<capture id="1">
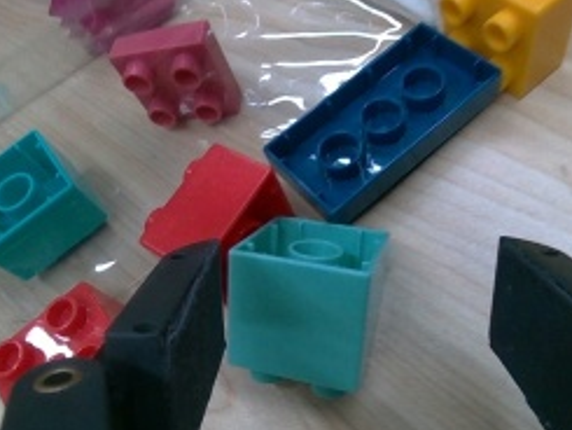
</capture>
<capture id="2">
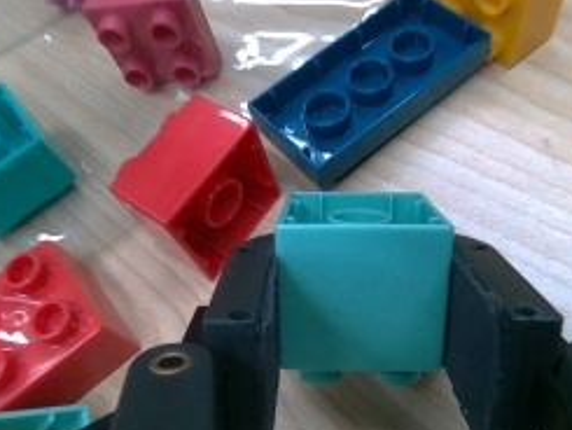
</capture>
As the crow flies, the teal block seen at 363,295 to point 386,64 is 3.2 inches.
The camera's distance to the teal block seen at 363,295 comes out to 3.1 inches.
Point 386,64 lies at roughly 5.5 inches from the camera.
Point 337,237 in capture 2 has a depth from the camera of 3.1 inches.
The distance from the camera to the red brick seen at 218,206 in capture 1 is 4.7 inches.
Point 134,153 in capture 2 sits 6.3 inches from the camera.
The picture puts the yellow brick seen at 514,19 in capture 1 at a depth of 5.0 inches.
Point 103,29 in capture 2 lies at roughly 5.9 inches from the camera.
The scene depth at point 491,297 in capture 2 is 2.6 inches.
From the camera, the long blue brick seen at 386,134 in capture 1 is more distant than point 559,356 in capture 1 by 2.6 inches.
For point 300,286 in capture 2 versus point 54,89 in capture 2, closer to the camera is point 300,286 in capture 2.
